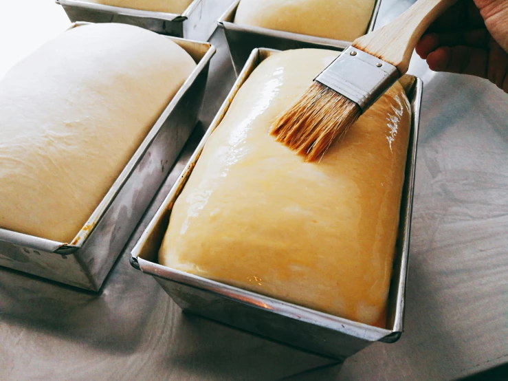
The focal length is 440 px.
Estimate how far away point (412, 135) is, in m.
0.272
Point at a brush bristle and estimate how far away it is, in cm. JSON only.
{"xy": [315, 121], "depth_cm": 22.5}
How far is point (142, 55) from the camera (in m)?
0.302
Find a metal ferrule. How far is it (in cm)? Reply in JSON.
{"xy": [359, 76], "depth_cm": 23.0}
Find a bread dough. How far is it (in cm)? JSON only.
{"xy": [295, 200], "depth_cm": 21.1}
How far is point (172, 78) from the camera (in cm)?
30.9
